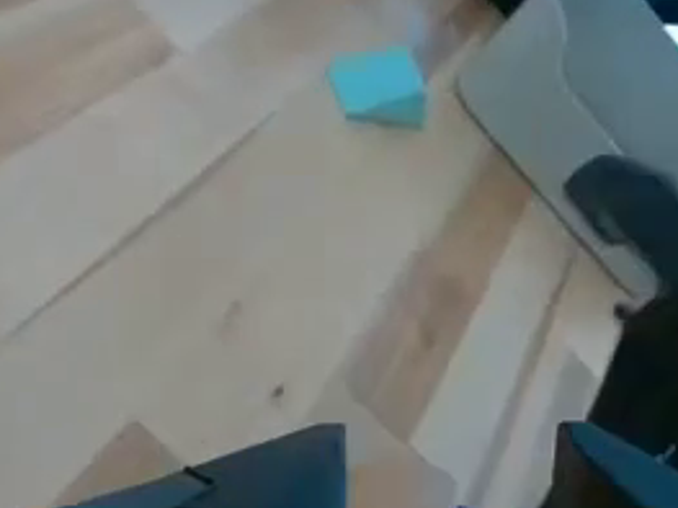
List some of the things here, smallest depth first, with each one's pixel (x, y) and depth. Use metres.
1. wooden block: [132, 457]; 0.254 m
2. teal block: [387, 86]; 0.415 m

